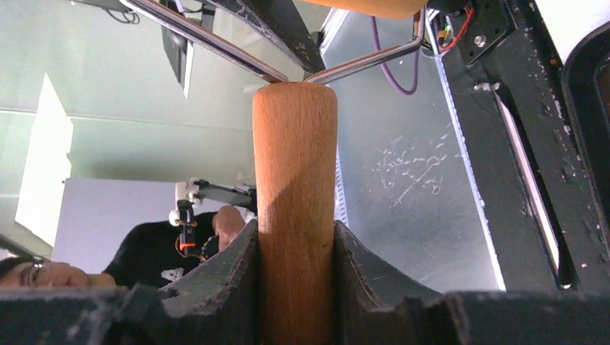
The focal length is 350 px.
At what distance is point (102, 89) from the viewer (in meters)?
1.51

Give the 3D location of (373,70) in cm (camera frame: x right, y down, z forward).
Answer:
(13.3, -19.8, 68.5)

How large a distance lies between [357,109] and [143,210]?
1628 millimetres

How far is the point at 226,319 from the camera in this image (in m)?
0.06

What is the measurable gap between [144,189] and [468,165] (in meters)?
1.94

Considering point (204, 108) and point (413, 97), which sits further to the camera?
point (204, 108)

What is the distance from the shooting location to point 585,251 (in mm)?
320

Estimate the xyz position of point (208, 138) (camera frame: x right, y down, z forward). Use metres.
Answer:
(-0.527, -0.187, 1.891)

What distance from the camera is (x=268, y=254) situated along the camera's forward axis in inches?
4.44

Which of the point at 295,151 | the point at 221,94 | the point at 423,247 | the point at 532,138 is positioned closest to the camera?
the point at 295,151

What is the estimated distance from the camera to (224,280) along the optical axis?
8.0cm

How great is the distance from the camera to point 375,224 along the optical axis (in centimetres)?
65.2

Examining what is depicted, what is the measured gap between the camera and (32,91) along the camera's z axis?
56.63 inches

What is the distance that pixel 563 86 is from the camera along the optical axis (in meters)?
0.32

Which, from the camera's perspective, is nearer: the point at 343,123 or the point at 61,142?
the point at 343,123

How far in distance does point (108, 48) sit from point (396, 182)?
1309 mm

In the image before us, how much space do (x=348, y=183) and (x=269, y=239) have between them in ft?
2.15

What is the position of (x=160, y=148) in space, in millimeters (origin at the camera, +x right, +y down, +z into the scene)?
(-785, -130, 1877)

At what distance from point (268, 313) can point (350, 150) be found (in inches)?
26.00

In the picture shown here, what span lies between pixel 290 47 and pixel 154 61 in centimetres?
149.2

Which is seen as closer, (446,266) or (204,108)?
(446,266)

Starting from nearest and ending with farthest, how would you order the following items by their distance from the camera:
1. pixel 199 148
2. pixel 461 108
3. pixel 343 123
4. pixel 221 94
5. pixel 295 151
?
pixel 295 151, pixel 461 108, pixel 343 123, pixel 221 94, pixel 199 148

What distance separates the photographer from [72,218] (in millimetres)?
1840
